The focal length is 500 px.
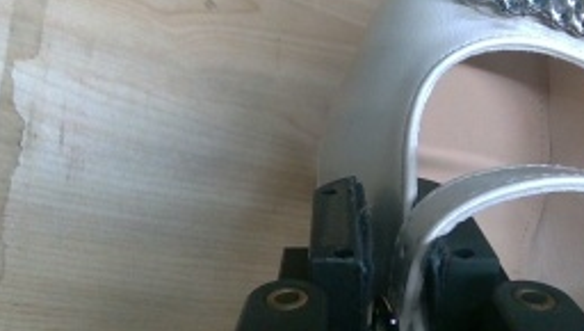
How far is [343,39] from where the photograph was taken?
0.783 ft

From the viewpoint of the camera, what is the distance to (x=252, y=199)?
0.652 ft

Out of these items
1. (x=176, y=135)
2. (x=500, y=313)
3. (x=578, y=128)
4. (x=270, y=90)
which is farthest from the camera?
(x=270, y=90)

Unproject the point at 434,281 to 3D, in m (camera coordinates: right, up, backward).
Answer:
(0.023, -0.019, -0.078)

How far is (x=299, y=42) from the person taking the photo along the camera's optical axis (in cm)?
23.0

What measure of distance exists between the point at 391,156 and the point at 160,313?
0.109 metres

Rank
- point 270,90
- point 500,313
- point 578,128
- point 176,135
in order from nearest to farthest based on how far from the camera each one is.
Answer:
1. point 500,313
2. point 578,128
3. point 176,135
4. point 270,90

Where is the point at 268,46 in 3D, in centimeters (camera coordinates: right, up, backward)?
(-1.0, 5.1, -22.3)

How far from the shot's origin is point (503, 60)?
15.9cm

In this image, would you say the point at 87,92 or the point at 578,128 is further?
the point at 87,92

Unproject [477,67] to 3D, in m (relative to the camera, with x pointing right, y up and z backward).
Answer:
(0.060, 0.032, -0.158)

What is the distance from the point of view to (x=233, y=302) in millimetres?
184

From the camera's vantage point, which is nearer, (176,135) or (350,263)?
(350,263)

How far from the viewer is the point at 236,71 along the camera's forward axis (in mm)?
214

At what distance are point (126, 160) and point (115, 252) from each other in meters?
0.034

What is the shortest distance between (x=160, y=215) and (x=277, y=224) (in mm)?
45

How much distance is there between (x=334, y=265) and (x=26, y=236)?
0.427 ft

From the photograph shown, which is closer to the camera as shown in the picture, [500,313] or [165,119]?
[500,313]

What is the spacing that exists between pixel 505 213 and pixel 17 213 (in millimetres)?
157

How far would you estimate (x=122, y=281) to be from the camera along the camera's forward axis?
0.173m

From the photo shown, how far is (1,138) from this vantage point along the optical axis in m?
0.175

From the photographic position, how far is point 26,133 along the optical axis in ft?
0.584

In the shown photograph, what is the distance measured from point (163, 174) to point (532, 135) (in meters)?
0.132
